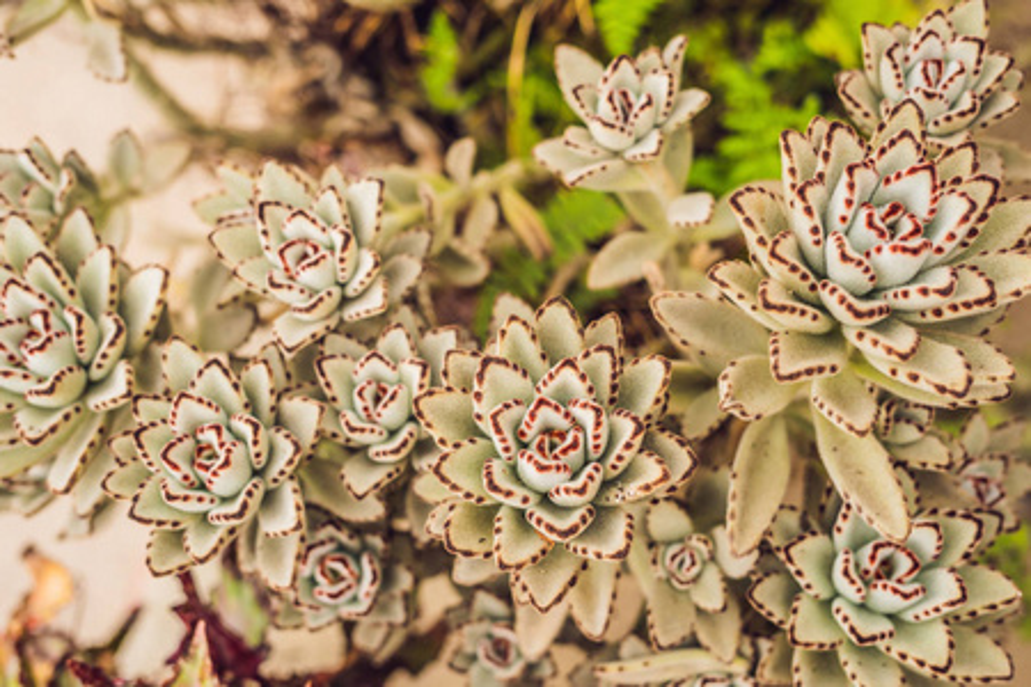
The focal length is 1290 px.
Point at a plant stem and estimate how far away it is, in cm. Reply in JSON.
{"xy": [461, 195], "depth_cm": 44.5}
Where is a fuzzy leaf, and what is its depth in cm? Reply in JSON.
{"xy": [864, 477], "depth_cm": 34.5}
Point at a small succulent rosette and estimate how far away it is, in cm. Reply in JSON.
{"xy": [551, 452], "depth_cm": 33.3}
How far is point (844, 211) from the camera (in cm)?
32.6
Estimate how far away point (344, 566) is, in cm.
37.8
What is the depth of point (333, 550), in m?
0.382
